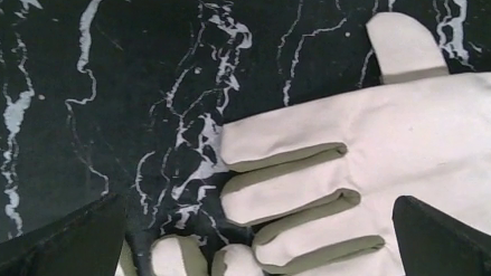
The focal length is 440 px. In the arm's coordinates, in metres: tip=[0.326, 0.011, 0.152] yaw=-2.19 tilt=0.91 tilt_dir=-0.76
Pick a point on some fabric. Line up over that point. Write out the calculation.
Fabric: at (482, 145)
Where the gripper would land: (223, 184)
Error right in the image ≈ 0.179 m
Error up in the image ≈ 0.027 m
Image right, in the arm's axes = (cos(yaw), sin(yaw)) = (cos(-2.19), sin(-2.19)) = (-0.580, -0.814)
Image up, in the arm's axes = (-sin(yaw), cos(yaw)) = (0.814, -0.580)
Move = error right * image right + error up * image up = 0.179 * (-0.580, -0.814) + 0.027 * (0.814, -0.580) = (-0.082, -0.161) m
New position = tip + move = (0.326, 0.011) + (-0.082, -0.161) = (0.244, -0.150) m
Length of the move = sqrt((-0.082)^2 + (-0.161)^2) = 0.181 m
Lined up before moving (within 0.02 m)? 0.181 >= 0.02, so no
